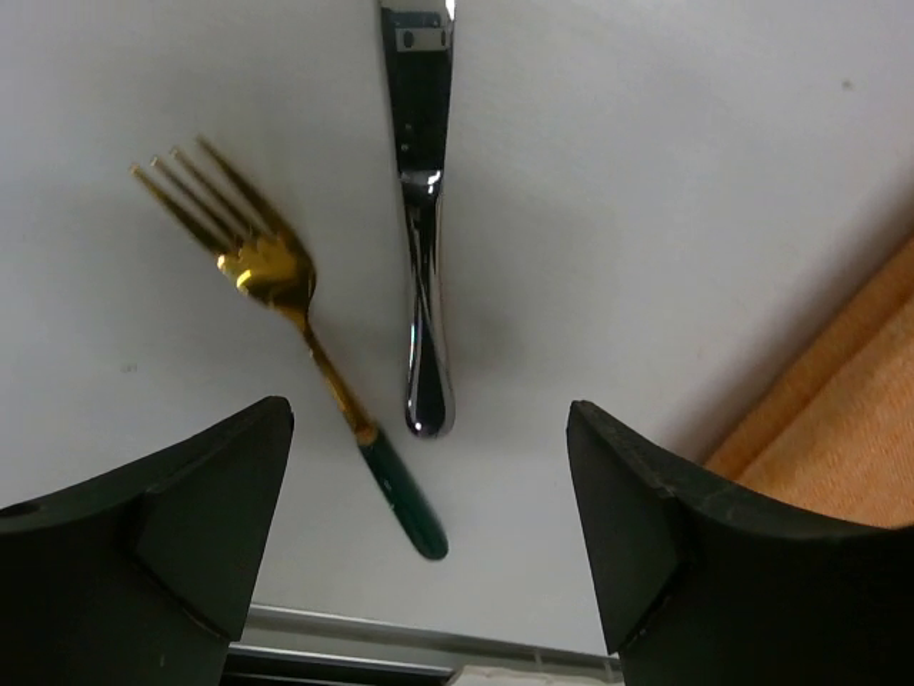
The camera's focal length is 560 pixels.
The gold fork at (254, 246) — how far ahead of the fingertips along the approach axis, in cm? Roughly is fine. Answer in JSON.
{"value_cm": 4}
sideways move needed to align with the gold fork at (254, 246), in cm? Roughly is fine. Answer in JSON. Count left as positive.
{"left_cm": 5}
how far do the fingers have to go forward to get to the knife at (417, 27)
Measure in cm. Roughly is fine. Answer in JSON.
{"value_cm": 5}
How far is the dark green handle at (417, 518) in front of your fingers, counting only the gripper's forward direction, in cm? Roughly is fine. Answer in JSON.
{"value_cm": 1}
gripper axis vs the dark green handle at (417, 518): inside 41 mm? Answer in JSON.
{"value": false}
